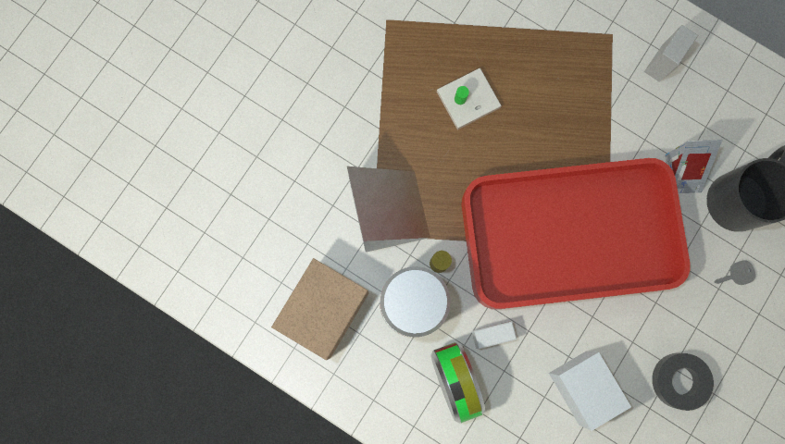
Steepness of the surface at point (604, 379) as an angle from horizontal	0 deg
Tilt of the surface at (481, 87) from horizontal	0 deg
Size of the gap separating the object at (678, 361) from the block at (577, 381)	4.7 cm
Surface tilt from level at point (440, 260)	0 deg
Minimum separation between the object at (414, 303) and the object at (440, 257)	1.2 cm
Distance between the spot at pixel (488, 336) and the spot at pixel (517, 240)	12.4 cm
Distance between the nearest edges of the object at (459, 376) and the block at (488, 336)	2.0 cm
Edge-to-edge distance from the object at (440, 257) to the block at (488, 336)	7.7 cm
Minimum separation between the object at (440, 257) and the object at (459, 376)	8.2 cm
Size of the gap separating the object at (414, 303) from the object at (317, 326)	1.5 cm
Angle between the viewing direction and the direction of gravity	8 deg
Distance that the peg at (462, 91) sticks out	2.7 cm
